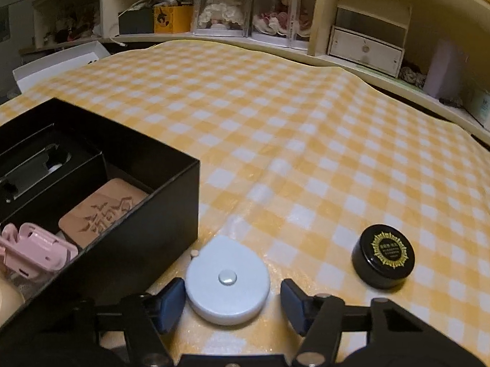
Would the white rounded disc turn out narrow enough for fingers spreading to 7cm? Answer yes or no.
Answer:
yes
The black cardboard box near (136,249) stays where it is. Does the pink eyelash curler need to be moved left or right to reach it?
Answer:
right
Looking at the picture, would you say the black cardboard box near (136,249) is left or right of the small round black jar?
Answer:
left
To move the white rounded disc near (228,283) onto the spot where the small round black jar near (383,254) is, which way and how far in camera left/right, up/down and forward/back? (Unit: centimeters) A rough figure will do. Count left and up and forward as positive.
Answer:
(-11, +1, +1)
